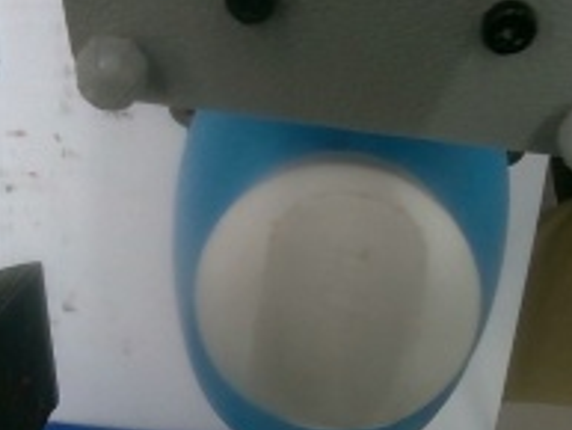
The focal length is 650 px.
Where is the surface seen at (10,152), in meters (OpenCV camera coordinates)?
(-0.154, -0.035, 0.357)

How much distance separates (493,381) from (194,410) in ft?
0.582

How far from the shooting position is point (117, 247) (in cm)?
36.5

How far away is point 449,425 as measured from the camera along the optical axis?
0.378 m

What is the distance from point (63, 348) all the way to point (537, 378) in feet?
1.176

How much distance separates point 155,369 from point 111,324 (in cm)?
3.7

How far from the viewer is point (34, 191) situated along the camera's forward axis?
0.361m

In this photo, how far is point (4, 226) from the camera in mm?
365

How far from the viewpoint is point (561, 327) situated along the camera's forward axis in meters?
0.472

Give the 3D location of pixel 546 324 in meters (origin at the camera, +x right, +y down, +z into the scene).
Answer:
(0.191, 0.081, 0.475)

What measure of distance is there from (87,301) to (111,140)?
9.5cm

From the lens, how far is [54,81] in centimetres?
34.9

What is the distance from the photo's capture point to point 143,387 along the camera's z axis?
0.380 metres

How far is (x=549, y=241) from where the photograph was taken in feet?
1.577

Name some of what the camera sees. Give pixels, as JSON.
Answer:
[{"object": "white cap", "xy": [336, 295]}]
